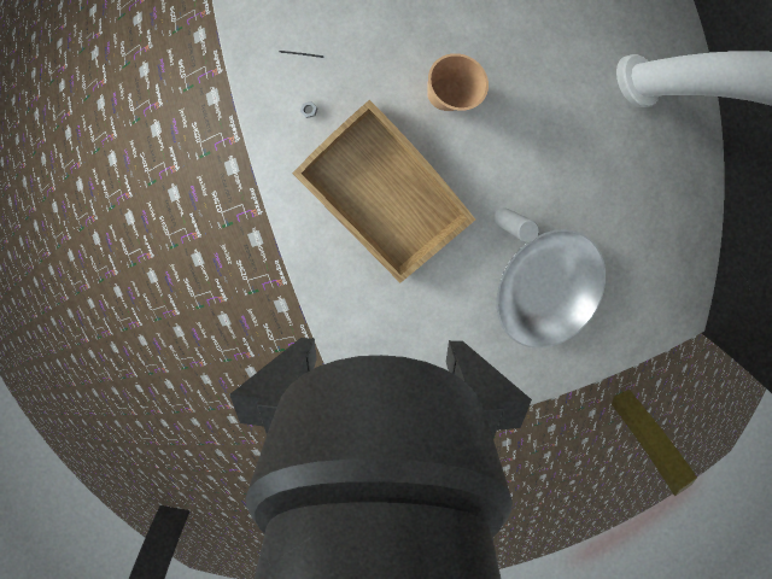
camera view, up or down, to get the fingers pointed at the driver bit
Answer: Up.
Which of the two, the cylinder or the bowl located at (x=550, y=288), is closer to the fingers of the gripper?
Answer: The cylinder.
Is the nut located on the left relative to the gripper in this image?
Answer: Yes.
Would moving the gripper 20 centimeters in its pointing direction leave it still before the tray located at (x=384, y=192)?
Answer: Yes.
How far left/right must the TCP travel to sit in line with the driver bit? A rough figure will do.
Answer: Left 11 centimeters.
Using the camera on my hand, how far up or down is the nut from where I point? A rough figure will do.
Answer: Up 17 centimeters.
